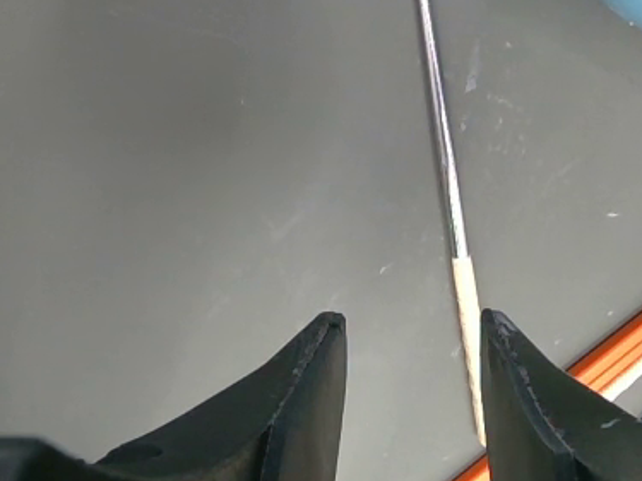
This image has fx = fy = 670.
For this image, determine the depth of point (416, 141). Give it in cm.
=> 20.3 centimetres
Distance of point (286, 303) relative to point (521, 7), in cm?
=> 11.6 centimetres
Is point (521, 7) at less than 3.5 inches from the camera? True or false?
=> false
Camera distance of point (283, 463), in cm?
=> 8.1 centimetres
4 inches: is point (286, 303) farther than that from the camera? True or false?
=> true
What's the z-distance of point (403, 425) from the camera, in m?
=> 0.244 metres
